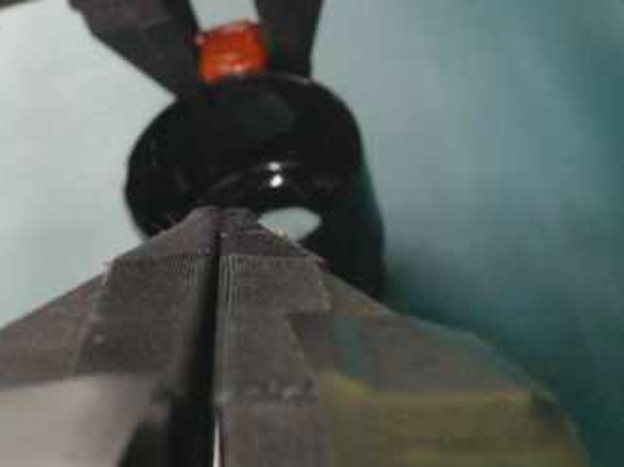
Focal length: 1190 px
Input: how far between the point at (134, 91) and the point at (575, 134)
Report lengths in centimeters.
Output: Around 18.0 cm.
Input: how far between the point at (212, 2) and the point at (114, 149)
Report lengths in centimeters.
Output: Around 8.7 cm.
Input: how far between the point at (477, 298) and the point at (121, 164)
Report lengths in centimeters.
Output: Around 15.5 cm.
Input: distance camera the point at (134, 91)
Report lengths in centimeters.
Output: The point at (134, 91) sits about 48.6 cm away.
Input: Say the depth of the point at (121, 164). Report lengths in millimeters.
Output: 463 mm or so.
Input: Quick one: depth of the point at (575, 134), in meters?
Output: The depth is 0.425 m.
